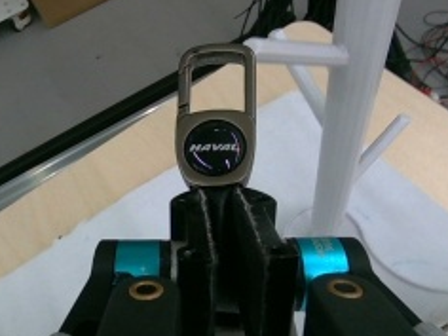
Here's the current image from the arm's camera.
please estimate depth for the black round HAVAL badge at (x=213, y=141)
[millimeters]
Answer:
111 mm
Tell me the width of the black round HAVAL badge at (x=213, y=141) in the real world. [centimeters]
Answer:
1.6 cm
